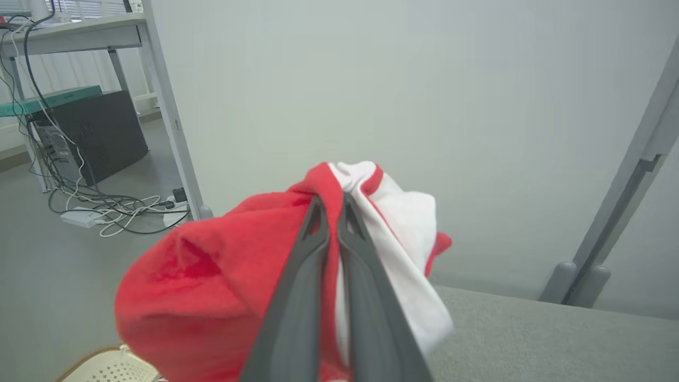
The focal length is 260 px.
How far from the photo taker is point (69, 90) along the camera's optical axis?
4.134 ft

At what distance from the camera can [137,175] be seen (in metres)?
1.520

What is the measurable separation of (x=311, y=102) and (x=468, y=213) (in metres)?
0.420

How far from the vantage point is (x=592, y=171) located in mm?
464

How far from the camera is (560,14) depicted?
377 mm

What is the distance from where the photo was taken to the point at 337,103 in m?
0.537

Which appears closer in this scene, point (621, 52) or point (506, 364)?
point (506, 364)

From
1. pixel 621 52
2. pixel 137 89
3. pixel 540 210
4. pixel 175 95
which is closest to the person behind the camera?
pixel 621 52

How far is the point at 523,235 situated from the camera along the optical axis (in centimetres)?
56.0

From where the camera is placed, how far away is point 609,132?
42.9 centimetres

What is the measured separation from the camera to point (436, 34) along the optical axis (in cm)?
43.6

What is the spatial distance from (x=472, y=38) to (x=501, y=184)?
283 millimetres

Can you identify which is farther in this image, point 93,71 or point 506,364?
point 93,71

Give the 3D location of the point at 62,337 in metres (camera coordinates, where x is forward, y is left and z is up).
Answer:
(0.686, 0.780, -0.426)

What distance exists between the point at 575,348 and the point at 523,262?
1.141 feet

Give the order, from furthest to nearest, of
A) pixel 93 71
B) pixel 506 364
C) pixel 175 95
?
pixel 93 71 > pixel 175 95 > pixel 506 364

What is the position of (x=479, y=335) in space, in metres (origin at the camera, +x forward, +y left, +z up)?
(0.300, -0.166, -0.175)

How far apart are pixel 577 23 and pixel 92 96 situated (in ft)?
6.482

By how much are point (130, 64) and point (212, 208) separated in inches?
103.40

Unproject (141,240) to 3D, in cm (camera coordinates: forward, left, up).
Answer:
(103.9, 79.8, -22.0)

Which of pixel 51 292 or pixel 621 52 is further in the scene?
pixel 51 292

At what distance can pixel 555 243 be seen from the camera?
1.797ft

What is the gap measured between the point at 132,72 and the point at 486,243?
10.715ft
